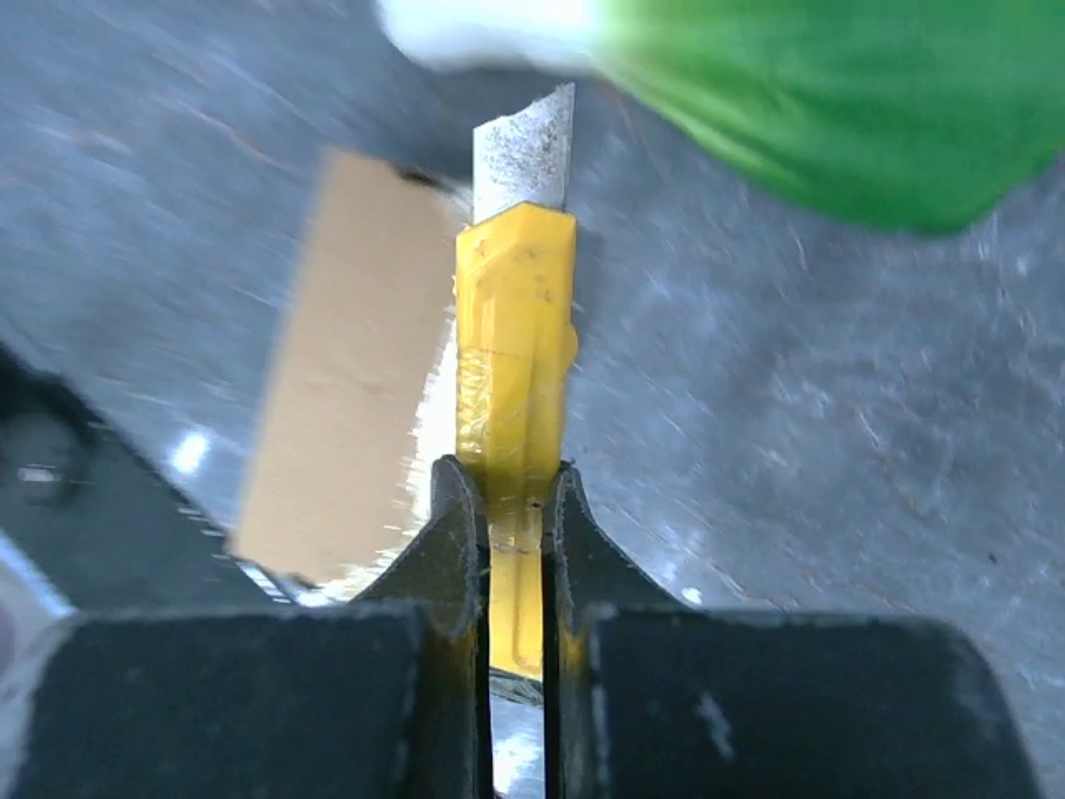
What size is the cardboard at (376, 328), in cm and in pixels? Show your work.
Real size ≈ 17.0 cm
Endpoints: (316, 583), (411, 183)
Size in the image = √((411 - 316)² + (583 - 183)²) = 411 px
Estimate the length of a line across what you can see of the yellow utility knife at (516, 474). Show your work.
Real size ≈ 12.1 cm
Endpoints: (516, 114), (516, 674)
Size in the image = 674 - 114 = 560 px
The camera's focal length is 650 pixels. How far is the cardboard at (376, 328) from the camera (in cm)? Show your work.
Depth = focal length × real size / size in the image = 650 × 17.0 / 411 = 26.9 cm
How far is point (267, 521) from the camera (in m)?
0.282
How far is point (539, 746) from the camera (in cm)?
31.6
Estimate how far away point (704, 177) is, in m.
0.262
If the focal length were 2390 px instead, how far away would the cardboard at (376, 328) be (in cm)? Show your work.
Depth = focal length × real size / size in the image = 2390 × 17.0 / 411 = 98.9 cm
